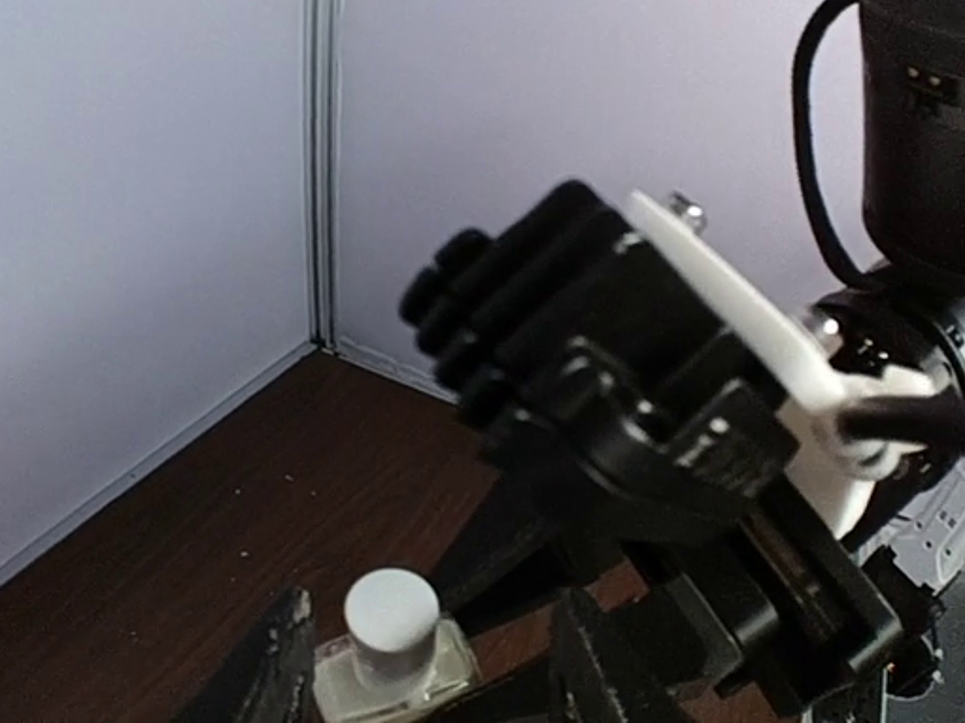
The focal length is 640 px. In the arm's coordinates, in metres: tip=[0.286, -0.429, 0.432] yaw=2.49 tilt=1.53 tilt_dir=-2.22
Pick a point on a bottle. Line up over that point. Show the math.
Bottle: at (393, 655)
Where the gripper would land: (433, 617)
Gap right in the picture ≈ -0.007 m
Gap up in the picture ≈ -0.004 m
Picture right, in the arm's axes = (cos(yaw), sin(yaw)) = (cos(2.49), sin(2.49)) = (-0.795, 0.606)
Picture up, in the arm's axes = (-sin(yaw), cos(yaw)) = (-0.606, -0.795)
Move = gap right * picture right + gap up * picture up = -0.007 * (-0.795, 0.606) + (-0.004) * (-0.606, -0.795) = (0.008, -0.001) m
Target = tip + move = (0.286, -0.429) + (0.008, -0.001) = (0.294, -0.430) m
Length of the move = sqrt(0.008^2 + (-0.001)^2) = 0.008 m
Lined up before moving (within 0.02 m)? 0.008 < 0.02, so yes
